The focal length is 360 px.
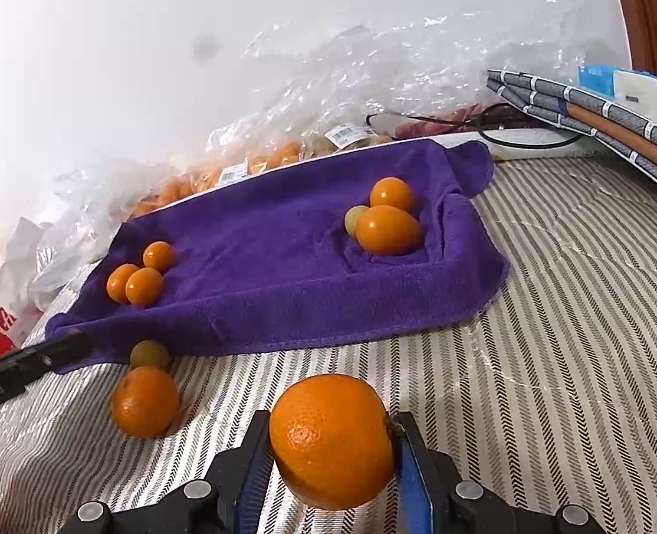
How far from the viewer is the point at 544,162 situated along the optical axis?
0.986 feet

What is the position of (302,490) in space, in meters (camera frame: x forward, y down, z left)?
(0.091, 0.064, 0.008)

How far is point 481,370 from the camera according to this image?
5.78 inches

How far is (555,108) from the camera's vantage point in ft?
0.87

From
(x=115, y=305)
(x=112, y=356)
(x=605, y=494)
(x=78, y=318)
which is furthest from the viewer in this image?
(x=115, y=305)

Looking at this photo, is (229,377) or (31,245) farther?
(31,245)

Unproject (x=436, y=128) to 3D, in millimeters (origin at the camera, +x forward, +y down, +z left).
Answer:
(369, -156, -116)

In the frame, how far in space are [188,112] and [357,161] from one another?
34.0 cm

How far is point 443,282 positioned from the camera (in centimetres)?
15.9

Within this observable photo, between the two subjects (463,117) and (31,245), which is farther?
(31,245)

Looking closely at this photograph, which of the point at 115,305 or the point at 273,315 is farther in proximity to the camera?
the point at 115,305

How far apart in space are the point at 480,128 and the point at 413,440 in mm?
335

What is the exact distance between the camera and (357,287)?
16.8 centimetres

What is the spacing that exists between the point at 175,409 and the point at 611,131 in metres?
0.37

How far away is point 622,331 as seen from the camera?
0.439 ft

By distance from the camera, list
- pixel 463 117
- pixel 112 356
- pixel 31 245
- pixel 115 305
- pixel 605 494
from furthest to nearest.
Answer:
pixel 31 245
pixel 463 117
pixel 115 305
pixel 112 356
pixel 605 494

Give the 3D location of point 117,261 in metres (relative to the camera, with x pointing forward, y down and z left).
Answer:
(0.336, -0.014, 0.219)

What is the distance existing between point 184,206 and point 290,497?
35.4cm

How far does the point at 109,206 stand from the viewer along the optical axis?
423mm

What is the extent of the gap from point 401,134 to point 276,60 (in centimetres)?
21.2

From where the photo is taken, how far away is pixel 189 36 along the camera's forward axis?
44.5cm

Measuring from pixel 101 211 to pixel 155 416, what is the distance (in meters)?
0.37

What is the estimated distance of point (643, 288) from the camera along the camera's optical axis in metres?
0.15
